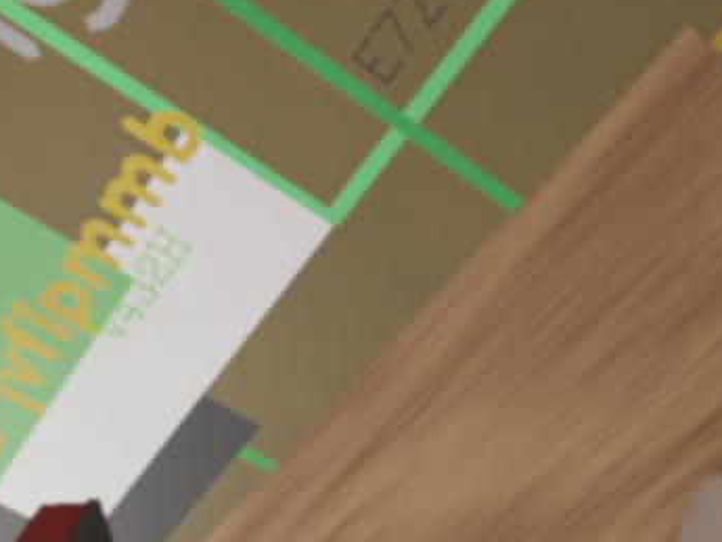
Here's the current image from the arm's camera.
So how far away from us is the spot at pixel [193, 57] in this picture, in inches? 8.0
In the actual world, the spot at pixel [549, 233] is how far from the spot at pixel [193, 57], in inches? 3.4
whether the spot at pixel [319, 507] is farther from the viewer than the spot at pixel [469, 36]
Return a boolean. true
Estimate the distance from the camera to the spot at pixel [254, 486]. Use inches. 10.2
What is the Euclidean distance between the spot at pixel [430, 287] and the spot at pixel [319, 507], in inches? 3.0
